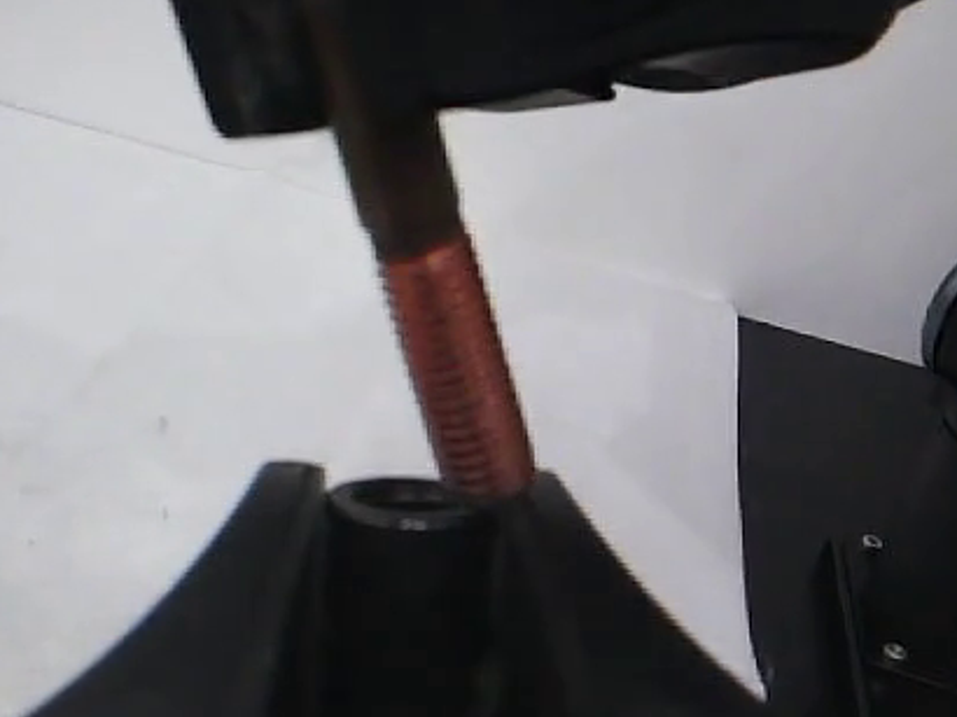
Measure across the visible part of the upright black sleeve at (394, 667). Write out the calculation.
Physical size: about 1.6 cm
Edge pixels: (319, 663), (487, 672)
Size in pixels = sqrt((487 - 319)^2 + (672 - 663)^2) = 168 px
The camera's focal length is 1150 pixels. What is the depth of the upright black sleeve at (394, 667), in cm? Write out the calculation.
Distance = focal length * physical size / size in pixels = 1150 * 1.6 / 168 = 11.0 cm
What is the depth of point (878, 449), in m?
0.581
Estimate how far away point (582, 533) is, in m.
0.100
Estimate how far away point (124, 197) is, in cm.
70.7
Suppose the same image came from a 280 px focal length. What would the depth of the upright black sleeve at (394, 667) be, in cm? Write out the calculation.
Distance = focal length * physical size / size in pixels = 280 * 1.6 / 168 = 2.7 cm
